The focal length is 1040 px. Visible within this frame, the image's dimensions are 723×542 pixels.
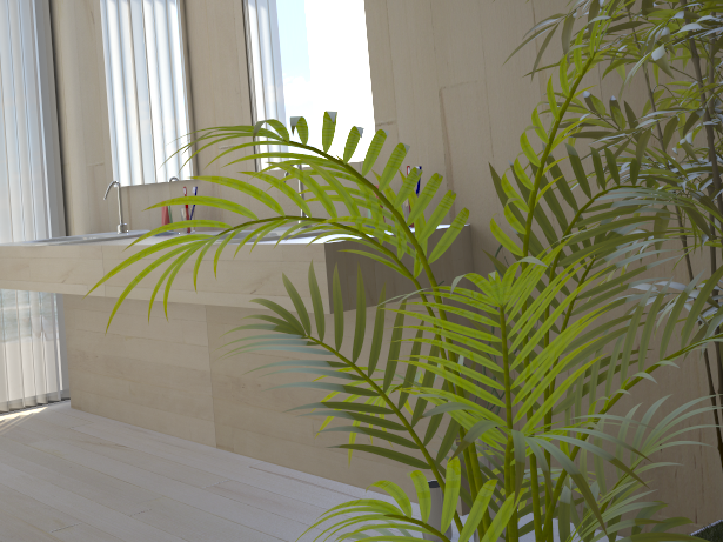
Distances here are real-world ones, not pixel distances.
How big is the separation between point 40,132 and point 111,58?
22.4 inches

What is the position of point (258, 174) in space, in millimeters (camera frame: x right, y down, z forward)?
(-127, -118, 1274)

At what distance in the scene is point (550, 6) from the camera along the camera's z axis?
2.65m

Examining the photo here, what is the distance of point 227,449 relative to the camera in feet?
12.4

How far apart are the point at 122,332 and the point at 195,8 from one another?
53.9 inches

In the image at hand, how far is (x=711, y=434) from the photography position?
2492 millimetres

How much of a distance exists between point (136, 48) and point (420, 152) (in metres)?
1.68

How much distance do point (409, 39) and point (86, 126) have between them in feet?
7.03

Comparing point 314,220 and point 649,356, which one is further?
point 649,356

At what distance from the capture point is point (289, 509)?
309 cm

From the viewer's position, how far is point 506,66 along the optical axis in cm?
278

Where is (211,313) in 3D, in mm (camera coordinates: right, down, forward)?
(-544, 152, 3778)

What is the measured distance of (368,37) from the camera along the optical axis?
3173 mm

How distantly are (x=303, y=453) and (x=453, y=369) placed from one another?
2204mm

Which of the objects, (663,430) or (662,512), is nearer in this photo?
(663,430)

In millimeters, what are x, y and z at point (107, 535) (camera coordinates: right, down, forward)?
(-707, 729, 2962)

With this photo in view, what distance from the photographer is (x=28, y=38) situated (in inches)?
183

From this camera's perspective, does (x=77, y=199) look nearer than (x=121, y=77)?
No

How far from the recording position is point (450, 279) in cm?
291

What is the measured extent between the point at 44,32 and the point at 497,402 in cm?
399

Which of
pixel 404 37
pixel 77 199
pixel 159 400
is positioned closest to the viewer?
pixel 404 37

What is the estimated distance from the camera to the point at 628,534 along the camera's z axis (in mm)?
2706

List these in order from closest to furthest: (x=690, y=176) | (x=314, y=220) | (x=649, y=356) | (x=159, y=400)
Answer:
(x=314, y=220), (x=690, y=176), (x=649, y=356), (x=159, y=400)
